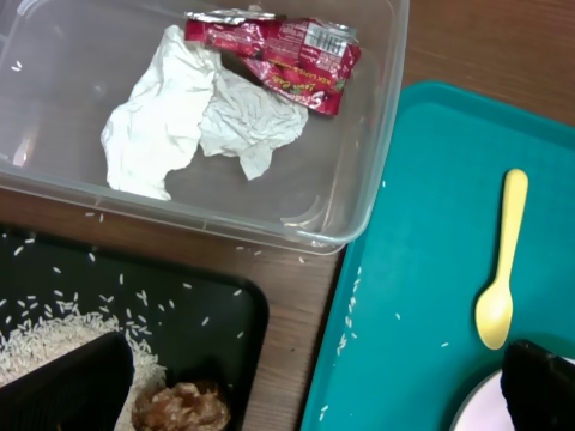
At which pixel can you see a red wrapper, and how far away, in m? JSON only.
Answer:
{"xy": [282, 48], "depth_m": 0.312}

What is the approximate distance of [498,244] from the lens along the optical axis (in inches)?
13.17

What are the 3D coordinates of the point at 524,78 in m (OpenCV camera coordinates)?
(0.234, -0.136, 0.365)

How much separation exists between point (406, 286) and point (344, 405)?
109 millimetres

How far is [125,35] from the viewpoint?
0.336 m

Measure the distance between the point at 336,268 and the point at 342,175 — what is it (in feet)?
0.261

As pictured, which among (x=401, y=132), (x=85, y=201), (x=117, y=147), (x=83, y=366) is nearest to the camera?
(x=83, y=366)

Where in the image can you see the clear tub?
(371, 143)

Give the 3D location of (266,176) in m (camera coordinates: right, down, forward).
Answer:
(-0.017, -0.032, 0.325)

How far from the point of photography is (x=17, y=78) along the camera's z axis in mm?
325

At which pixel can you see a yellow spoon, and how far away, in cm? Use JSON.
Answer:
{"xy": [501, 277], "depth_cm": 31.9}

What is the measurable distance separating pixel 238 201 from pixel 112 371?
23.6cm

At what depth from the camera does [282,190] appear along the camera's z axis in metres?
0.325

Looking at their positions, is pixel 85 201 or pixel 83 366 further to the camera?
pixel 85 201

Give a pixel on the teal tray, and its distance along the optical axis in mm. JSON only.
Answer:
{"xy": [437, 216], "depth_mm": 336}

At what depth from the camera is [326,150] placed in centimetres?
33.3

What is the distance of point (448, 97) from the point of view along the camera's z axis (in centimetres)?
34.3

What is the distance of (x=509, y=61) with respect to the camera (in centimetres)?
36.7

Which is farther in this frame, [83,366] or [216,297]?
[216,297]

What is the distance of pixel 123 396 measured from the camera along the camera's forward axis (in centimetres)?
9.6

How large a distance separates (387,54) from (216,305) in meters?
0.226
